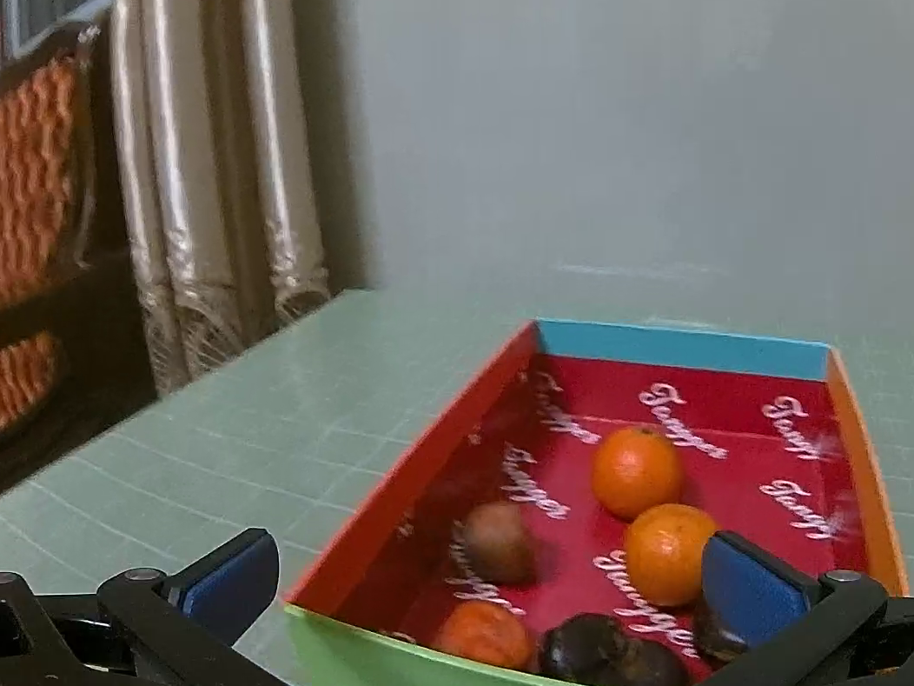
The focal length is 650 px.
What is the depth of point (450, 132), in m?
0.606
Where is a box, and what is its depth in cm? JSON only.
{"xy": [764, 423], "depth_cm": 32.7}
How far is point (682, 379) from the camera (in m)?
0.336
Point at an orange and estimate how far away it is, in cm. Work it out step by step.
Pixel: (634, 475)
Opposite edges: (591, 490), (677, 451)
Size in pixels = √((677 - 591)² + (490 - 451)²) = 94 px
Actual size ≈ 4.0 cm
Distance = focal length · actual size / size in pixels = 650 · 4.0 / 94 = 27.7 cm
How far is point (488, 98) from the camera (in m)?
0.578
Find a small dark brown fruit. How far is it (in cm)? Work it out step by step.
Pixel: (494, 537)
Opposite edges: (482, 505), (511, 584)
Size in pixels = √((511 - 482)² + (584 - 505)²) = 84 px
Actual size ≈ 3.3 cm
Distance = focal length · actual size / size in pixels = 650 · 3.3 / 84 = 25.5 cm
